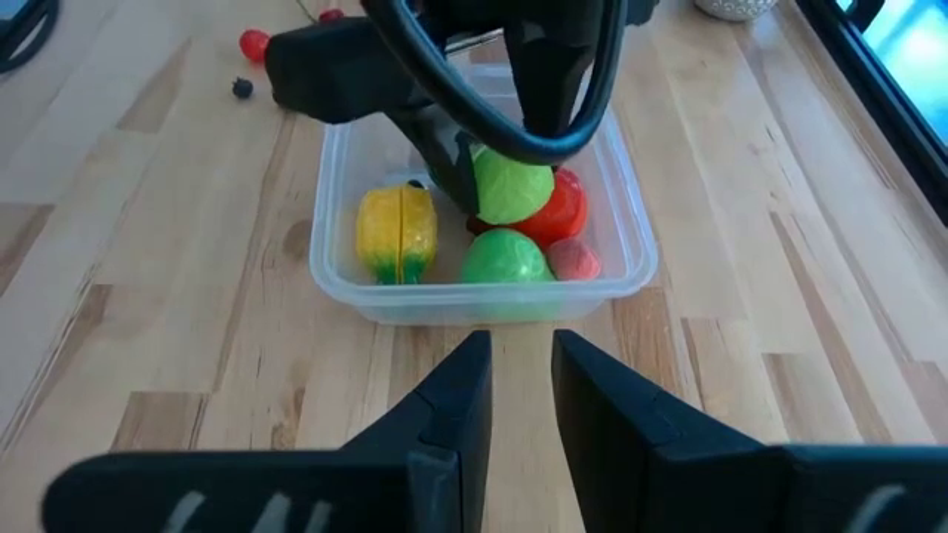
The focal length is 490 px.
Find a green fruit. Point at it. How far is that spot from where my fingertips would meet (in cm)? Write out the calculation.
Where the fingertips would meet: pixel (525, 353), depth ≈ 10.9 cm
Green fruit: pixel (514, 184), depth ≈ 25.5 cm
Forward = object depth - fingertip depth = 25.5 - 10.9 = 14.6 cm
Right of the fingertips ≈ 0.9 cm
Down from the fingertips ≈ -6.4 cm
Straight-line distance = √(forward² + right² + down²) = √(14.6² + 0.9² + (-6.4)²) = 16.0 cm
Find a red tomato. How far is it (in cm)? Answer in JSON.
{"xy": [252, 39], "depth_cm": 38.3}
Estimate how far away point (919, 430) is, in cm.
28.1
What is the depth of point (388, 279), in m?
0.272
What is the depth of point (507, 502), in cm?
23.9
